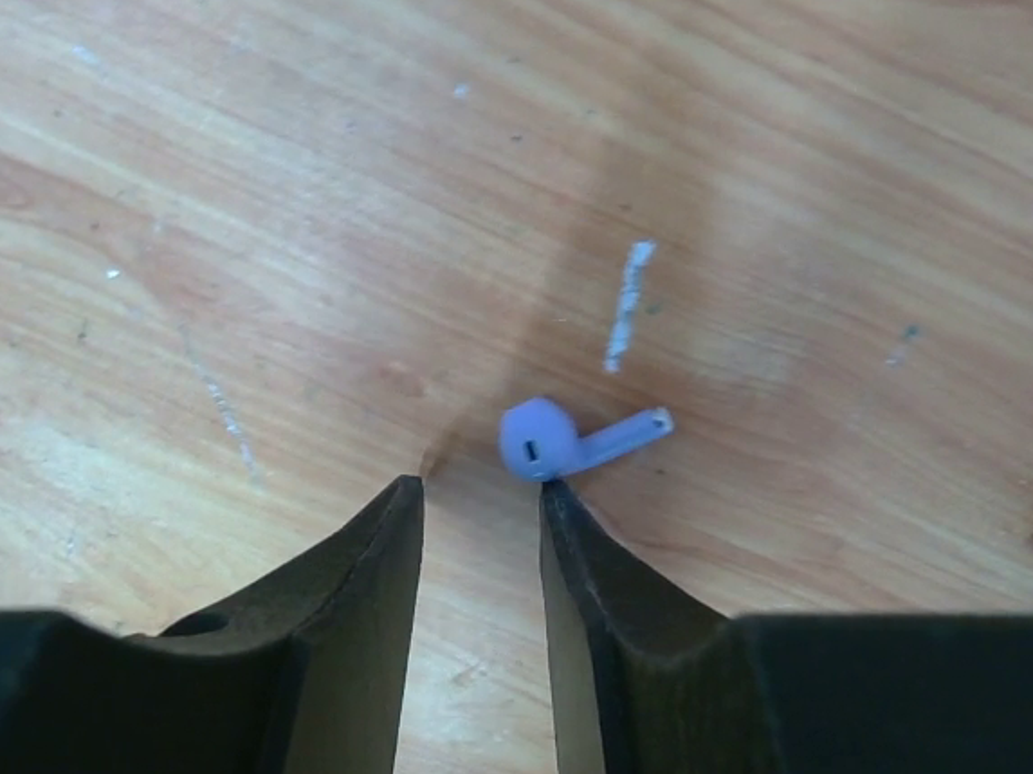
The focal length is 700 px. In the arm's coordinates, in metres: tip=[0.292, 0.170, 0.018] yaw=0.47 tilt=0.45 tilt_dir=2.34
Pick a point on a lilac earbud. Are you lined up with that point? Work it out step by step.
Lilac earbud: at (541, 446)
Where the gripper would land: (483, 485)
Error right in the picture: about 0.014 m
Error up in the picture: about 0.013 m
Picture right, in the arm's axes = (cos(yaw), sin(yaw)) = (cos(0.47), sin(0.47)) = (0.892, 0.453)
Picture up, in the arm's axes = (-sin(yaw), cos(yaw)) = (-0.453, 0.892)
Move = error right * picture right + error up * picture up = 0.014 * (0.892, 0.453) + 0.013 * (-0.453, 0.892) = (0.007, 0.018) m
Target = tip + move = (0.292, 0.170) + (0.007, 0.018) = (0.299, 0.188) m
Distance to move = sqrt(0.007^2 + 0.018^2) = 0.019 m
Lined up (within 0.02 m)? 0.019 < 0.02, so yes
